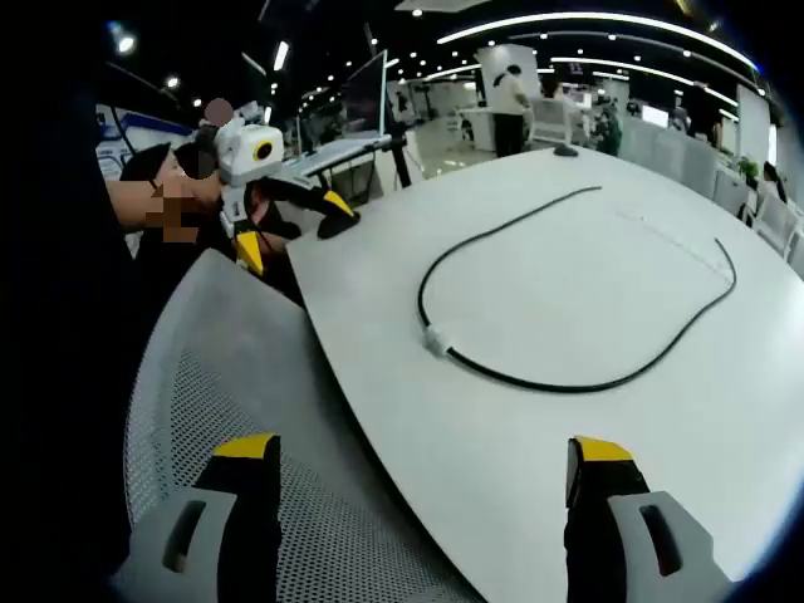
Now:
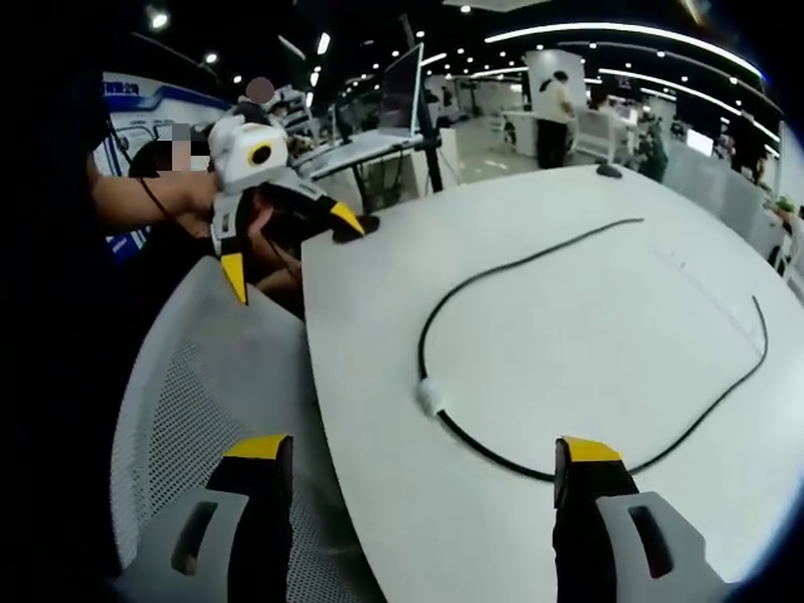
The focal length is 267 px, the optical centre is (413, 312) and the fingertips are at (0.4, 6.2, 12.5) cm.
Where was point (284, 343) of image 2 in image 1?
[288, 327]
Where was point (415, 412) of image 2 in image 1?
[424, 354]
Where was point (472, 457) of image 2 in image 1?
[486, 382]
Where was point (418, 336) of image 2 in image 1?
[416, 295]
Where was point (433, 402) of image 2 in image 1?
[442, 343]
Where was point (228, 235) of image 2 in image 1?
[240, 218]
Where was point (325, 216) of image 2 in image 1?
[320, 203]
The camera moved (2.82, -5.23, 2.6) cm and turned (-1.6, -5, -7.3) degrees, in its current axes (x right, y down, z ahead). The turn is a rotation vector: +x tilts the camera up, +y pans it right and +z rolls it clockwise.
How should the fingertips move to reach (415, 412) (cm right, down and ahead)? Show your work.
Same point in image 1: (424, 354)
Lens distortion: small
Corrected for the turn = (424, 354) rotated by (1.6, 5, 7.3) degrees = (442, 349)
Disparity in y = 349 − 412 = -63 px
Pixels from centre = 349 − 312 = 37 px
Depth = (focal length × move down − pixels from centre × move ahead) ÷ disparity = (267 × (-5.23) − 37 × 2.6) ÷ (-63) = (-1396.41 − 96.2) ÷ (-63) = -1492.61 ÷ (-63) = 23.7 cm
Right of the camera ≈ 0.1 cm
Down from the camera ≈ 9.4 cm
From the fingertips = (right, down, depth) − fingertips = (0.1, 9.4, 23.7) − (0.4, 6.2, 12.5) = (-0.3, 3.2, 11.2) cm
Between the fingers? no
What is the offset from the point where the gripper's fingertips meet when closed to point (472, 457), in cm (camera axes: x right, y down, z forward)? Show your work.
Same point in image 1: (486, 382)
Lens distortion: too large to triangulate
Depth ≈ 19.0 cm
Right of the camera ≈ 4.8 cm
Down from the camera ≈ 11.8 cm
From the fingertips = (right, down, depth) − fingertips = (4.8, 11.8, 19.0) − (0.4, 6.2, 12.5) = (4.4, 5.6, 6.5) cm
Between the fingers? no
